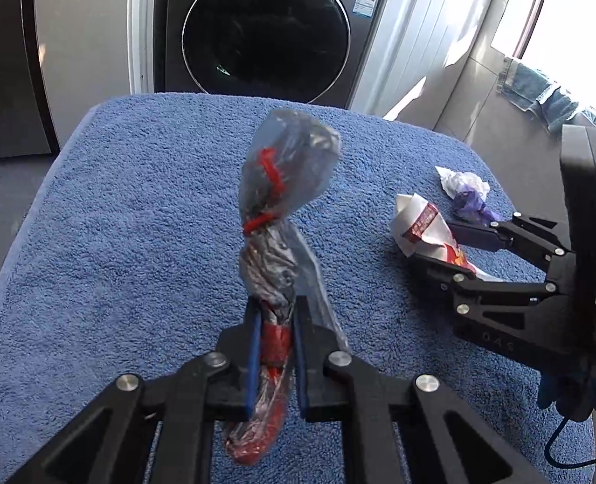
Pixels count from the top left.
The twisted plastic bag at column 281, row 213 to the blue towel at column 118, row 241, how far?
A: 0.28 meters
B: 0.14 meters
C: 0.55 meters
D: 0.07 meters
B
Point column 433, row 145 from point column 419, row 197, distance?
A: 0.24 meters
B: 0.46 meters
A
Would you say the blue towel at column 118, row 241 or the twisted plastic bag at column 281, row 213 is farther from the camera?
A: the blue towel
B: the twisted plastic bag
A
